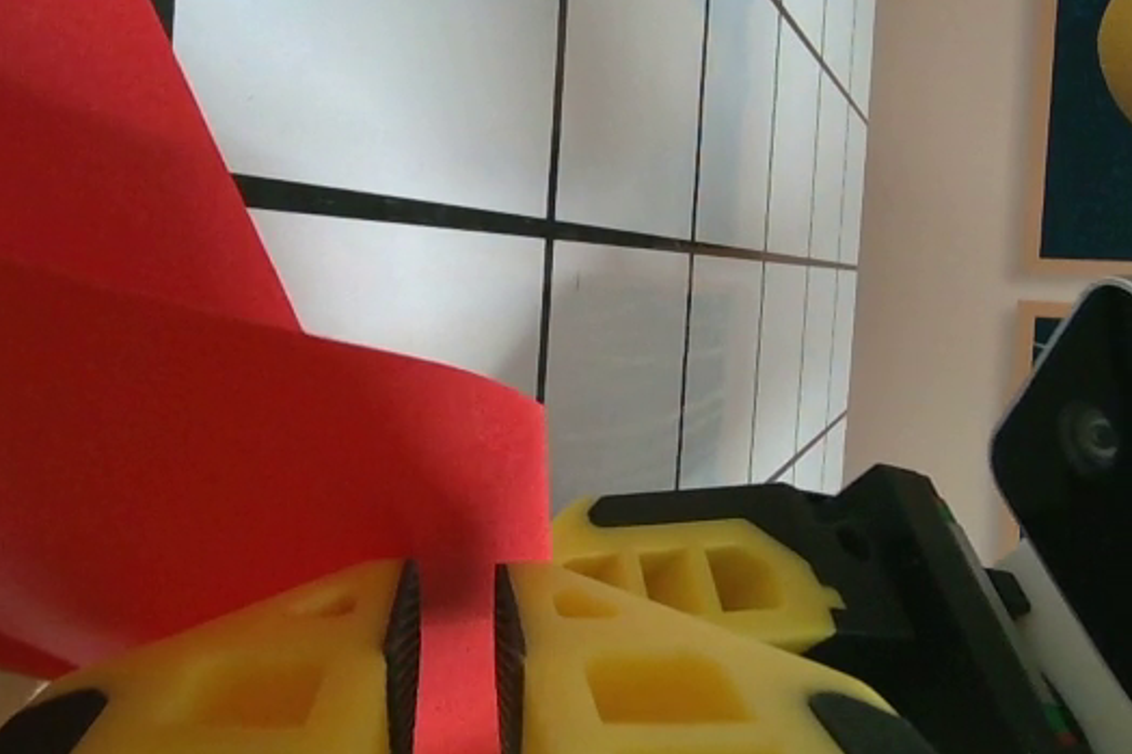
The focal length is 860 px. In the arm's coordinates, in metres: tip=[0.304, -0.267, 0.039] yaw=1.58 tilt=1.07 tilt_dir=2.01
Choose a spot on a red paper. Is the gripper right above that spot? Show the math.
Red paper: pixel (57, 435)
Going straight down, the gripper lands at: (457, 599)
Offset right in the picture ≈ -0.032 m
Offset up in the picture ≈ 0.022 m
Picture right, in the arm's axes = (cos(yaw), sin(yaw)) = (cos(1.58), sin(1.58)) = (-0.009, 1.000)
Picture up, in the arm's axes = (-sin(yaw), cos(yaw)) = (-1.000, -0.009)
Move = offset right * picture right + offset up * picture up = -0.032 * (-0.009, 1.000) + 0.022 * (-1.000, -0.009) = (-0.022, -0.032) m
Goal = tip + move = (0.304, -0.267) + (-0.022, -0.032) = (0.282, -0.299) m
Distance to move = sqrt((-0.022)^2 + (-0.032)^2) = 0.039 m
Lined up (within 0.02 m)? 0.039 >= 0.02, so no
